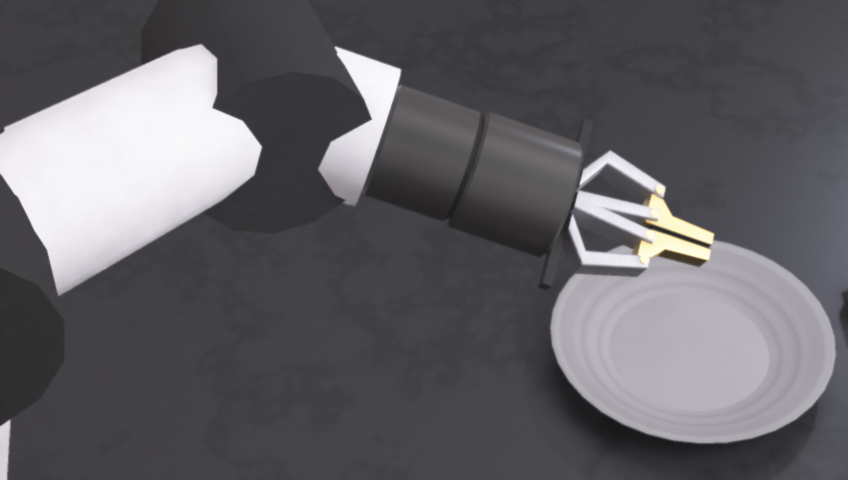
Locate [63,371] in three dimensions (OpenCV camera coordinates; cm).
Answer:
(-27.7, 10.1, 103.5)

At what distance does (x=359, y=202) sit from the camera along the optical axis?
1165 mm

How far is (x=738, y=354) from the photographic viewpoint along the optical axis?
1.015 meters

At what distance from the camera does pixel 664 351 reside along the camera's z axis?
1.020 metres

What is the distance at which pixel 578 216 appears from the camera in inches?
29.19

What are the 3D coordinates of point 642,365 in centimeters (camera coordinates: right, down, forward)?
(16.4, 9.4, 101.1)

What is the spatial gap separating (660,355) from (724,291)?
0.085 m

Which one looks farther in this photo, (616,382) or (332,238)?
(332,238)

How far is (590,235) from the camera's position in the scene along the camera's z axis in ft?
3.685

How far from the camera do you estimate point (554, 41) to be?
1329 millimetres

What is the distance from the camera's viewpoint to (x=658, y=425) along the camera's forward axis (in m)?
0.951

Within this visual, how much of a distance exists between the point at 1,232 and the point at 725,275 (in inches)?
26.26

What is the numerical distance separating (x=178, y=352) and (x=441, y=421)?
217 millimetres

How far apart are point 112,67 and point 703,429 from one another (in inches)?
27.50

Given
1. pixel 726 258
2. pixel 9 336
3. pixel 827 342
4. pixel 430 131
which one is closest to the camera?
pixel 9 336

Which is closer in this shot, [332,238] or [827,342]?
[827,342]

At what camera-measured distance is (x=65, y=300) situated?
1.092 meters
